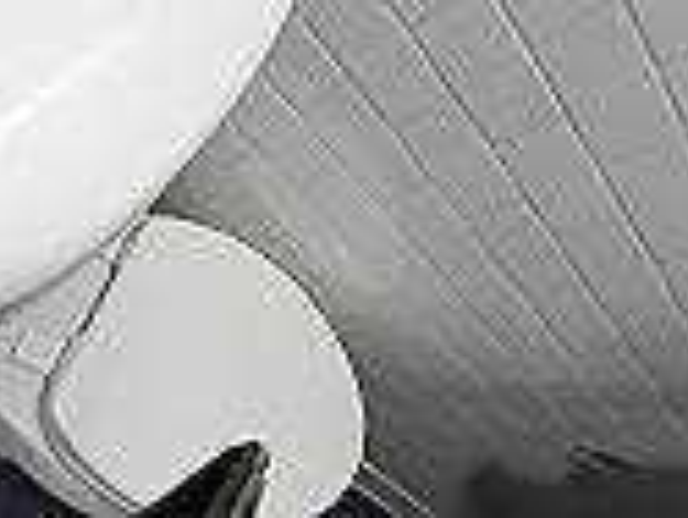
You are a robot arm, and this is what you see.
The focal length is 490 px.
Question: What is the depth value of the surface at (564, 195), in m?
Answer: approximately 0.555m

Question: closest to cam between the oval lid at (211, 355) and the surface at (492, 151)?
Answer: the surface at (492, 151)

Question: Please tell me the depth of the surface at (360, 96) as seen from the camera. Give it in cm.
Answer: approximately 54.4cm

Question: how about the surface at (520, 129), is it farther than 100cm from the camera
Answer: no

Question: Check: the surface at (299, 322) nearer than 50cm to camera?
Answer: no

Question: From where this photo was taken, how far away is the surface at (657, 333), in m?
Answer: approximately 0.650m

